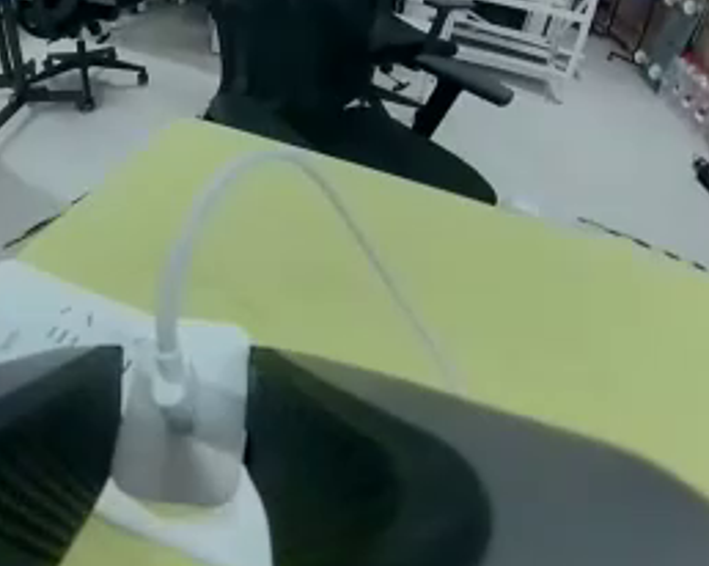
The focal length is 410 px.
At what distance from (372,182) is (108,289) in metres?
0.236

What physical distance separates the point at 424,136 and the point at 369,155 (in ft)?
0.661

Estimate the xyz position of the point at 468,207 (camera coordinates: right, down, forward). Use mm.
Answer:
(100, -61, 376)

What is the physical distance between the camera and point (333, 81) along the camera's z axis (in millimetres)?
894

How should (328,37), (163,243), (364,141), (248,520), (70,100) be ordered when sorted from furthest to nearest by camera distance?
(70,100)
(364,141)
(328,37)
(163,243)
(248,520)

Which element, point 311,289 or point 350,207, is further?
point 350,207

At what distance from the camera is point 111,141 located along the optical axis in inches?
53.51

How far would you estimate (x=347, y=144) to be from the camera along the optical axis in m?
0.911

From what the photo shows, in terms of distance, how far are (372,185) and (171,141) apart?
0.184 meters

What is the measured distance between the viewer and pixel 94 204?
0.839 feet

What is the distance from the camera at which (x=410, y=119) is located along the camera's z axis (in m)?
1.980

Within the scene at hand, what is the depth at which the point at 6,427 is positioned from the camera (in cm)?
6.0

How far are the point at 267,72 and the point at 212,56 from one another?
1.677 m

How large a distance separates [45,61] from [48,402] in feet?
7.930

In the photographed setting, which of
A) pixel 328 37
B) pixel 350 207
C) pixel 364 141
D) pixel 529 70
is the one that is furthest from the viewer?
pixel 529 70

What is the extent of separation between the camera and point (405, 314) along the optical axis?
0.921 ft

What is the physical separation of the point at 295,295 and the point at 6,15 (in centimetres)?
170.9

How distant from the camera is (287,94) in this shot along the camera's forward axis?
0.825 m

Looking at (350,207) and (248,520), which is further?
(350,207)

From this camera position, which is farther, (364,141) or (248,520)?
(364,141)

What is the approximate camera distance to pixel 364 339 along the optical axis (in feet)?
0.853

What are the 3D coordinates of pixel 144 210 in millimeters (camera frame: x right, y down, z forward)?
(-149, -47, 270)

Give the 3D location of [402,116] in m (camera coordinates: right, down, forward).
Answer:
(0.266, -0.778, 1.976)
